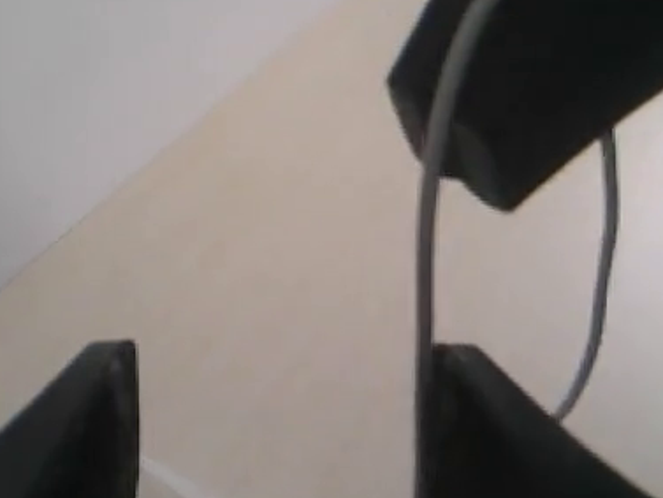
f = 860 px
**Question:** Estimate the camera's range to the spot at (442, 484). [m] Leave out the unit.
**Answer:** 0.114

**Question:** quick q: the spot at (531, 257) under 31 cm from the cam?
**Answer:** nope

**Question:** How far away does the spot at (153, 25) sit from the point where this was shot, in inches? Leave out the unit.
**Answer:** 31.5

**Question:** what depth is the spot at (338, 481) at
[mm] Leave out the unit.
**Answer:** 593

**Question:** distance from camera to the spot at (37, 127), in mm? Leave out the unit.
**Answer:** 724

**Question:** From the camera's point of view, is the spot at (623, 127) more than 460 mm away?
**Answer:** yep

